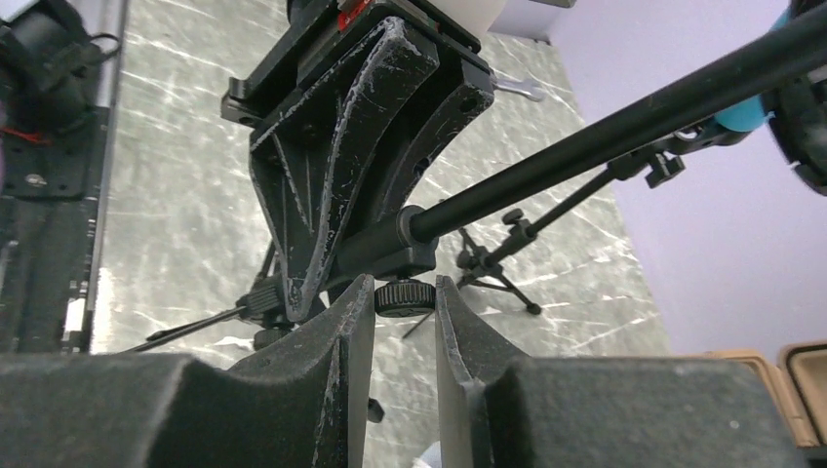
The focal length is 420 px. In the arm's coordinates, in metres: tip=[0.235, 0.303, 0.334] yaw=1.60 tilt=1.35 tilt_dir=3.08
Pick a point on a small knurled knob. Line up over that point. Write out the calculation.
Small knurled knob: at (405, 297)
Where the gripper would land: (404, 285)
Error right in the picture ≈ -0.001 m
Error up in the picture ≈ -0.007 m
Picture right, in the arm's axes = (cos(yaw), sin(yaw)) = (cos(1.60), sin(1.60)) = (-0.029, 1.000)
Picture up, in the arm's axes = (-sin(yaw), cos(yaw)) = (-1.000, -0.029)
Move = error right × picture right + error up × picture up = -0.001 × (-0.029, 1.000) + (-0.007) × (-1.000, -0.029) = (0.007, -0.001) m
Goal = tip + move = (0.235, 0.303) + (0.007, -0.001) = (0.242, 0.302) m
Distance to move = √(0.007² + (-0.001)²) = 0.007 m
Already lined up (within 0.02 m)? 0.007 < 0.02, so yes
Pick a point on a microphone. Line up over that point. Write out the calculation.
Microphone: at (746, 115)
Where the gripper would land: (404, 285)
Error right in the picture ≈ 0.207 m
Error up in the picture ≈ 0.124 m
Picture right, in the arm's axes = (cos(yaw), sin(yaw)) = (cos(1.60), sin(1.60)) = (-0.029, 1.000)
Picture up, in the arm's axes = (-sin(yaw), cos(yaw)) = (-1.000, -0.029)
Move = error right × picture right + error up × picture up = 0.207 × (-0.029, 1.000) + 0.124 × (-1.000, -0.029) = (-0.130, 0.203) m
Goal = tip + move = (0.235, 0.303) + (-0.130, 0.203) = (0.105, 0.506) m
Distance to move = √((-0.130)² + 0.203²) = 0.241 m
Already lined up (within 0.02 m)? 0.241 ≥ 0.02, so no
